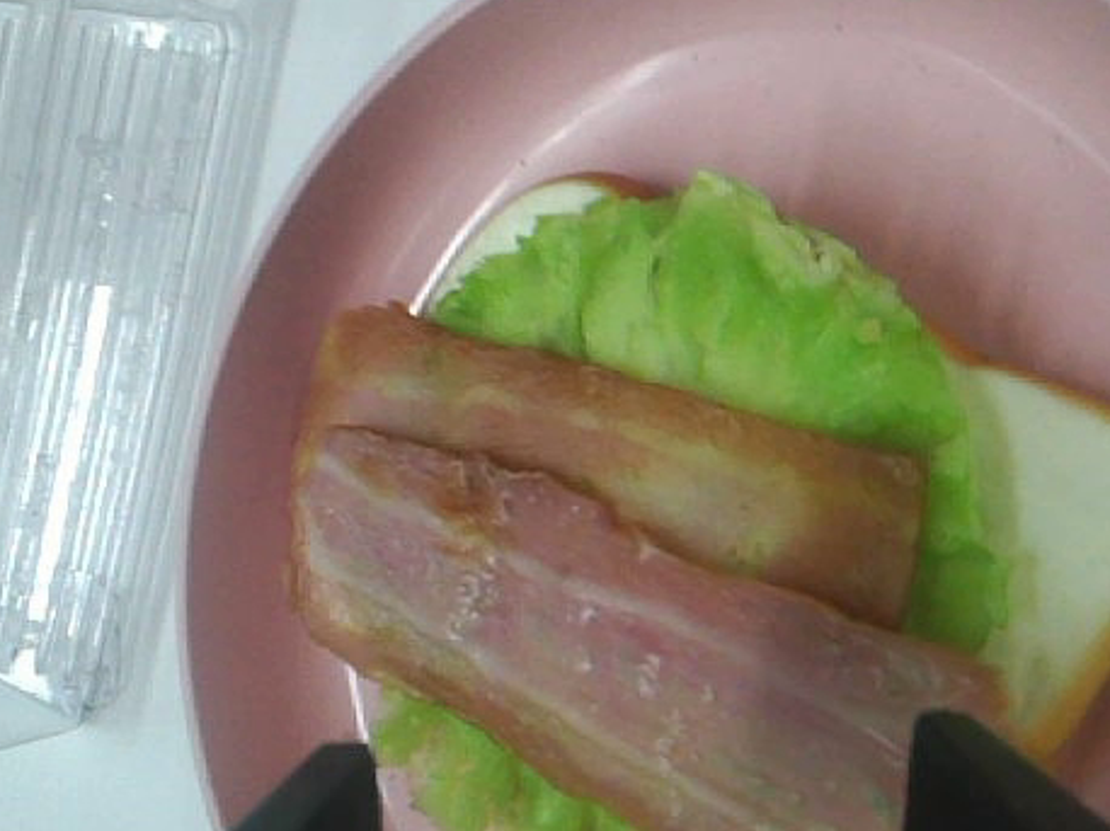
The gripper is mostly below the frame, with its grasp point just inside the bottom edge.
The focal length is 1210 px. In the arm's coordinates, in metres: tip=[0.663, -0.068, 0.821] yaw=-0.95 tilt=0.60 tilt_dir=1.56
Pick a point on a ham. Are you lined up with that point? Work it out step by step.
Ham: pixel (645, 665)
Where the gripper would land if lowered vertically: (799, 720)
Offset right in the picture: about -0.025 m
Offset up in the picture: about 0.006 m
Picture right, in the arm's axes = (cos(yaw), sin(yaw)) = (cos(-0.95), sin(-0.95)) = (0.582, -0.813)
Picture up, in the arm's axes = (-sin(yaw), cos(yaw)) = (0.813, 0.582)
Move = offset right * picture right + offset up * picture up = -0.025 * (0.582, -0.813) + 0.006 * (0.813, 0.582) = (-0.010, 0.024) m
Goal = tip + move = (0.663, -0.068) + (-0.010, 0.024) = (0.653, -0.044) m
Length of the move = sqrt((-0.010)^2 + 0.024^2) = 0.026 m
Lined up (within 0.02 m)? 0.026 >= 0.02, so no
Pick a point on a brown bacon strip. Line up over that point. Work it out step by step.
Brown bacon strip: pixel (645, 439)
Where the gripper would land if lowered vertically: (799, 720)
Offset right in the picture: about -0.030 m
Offset up in the picture: about 0.040 m
Picture right, in the arm's axes = (cos(yaw), sin(yaw)) = (cos(-0.95), sin(-0.95)) = (0.582, -0.813)
Picture up, in the arm's axes = (-sin(yaw), cos(yaw)) = (0.813, 0.582)
Move = offset right * picture right + offset up * picture up = -0.030 * (0.582, -0.813) + 0.040 * (0.813, 0.582) = (0.015, 0.048) m
Goal = tip + move = (0.663, -0.068) + (0.015, 0.048) = (0.678, -0.020) m
Length of the move = sqrt(0.015^2 + 0.048^2) = 0.050 m
Lined up to begin with (within 0.02 m)? 0.050 >= 0.02, so no
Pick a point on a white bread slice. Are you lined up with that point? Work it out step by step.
White bread slice: pixel (1082, 507)
Where the gripper would land if lowered vertically: (799, 720)
Offset right in the picture: about 0.034 m
Offset up in the picture: about 0.030 m
Picture right, in the arm's axes = (cos(yaw), sin(yaw)) = (cos(-0.95), sin(-0.95)) = (0.582, -0.813)
Picture up, in the arm's axes = (-sin(yaw), cos(yaw)) = (0.813, 0.582)
Move = offset right * picture right + offset up * picture up = 0.034 * (0.582, -0.813) + 0.030 * (0.813, 0.582) = (0.044, -0.010) m
Goal = tip + move = (0.663, -0.068) + (0.044, -0.010) = (0.707, -0.078) m
Length of the move = sqrt(0.044^2 + (-0.010)^2) = 0.045 m
Lined up (within 0.02 m)? 0.045 >= 0.02, so no
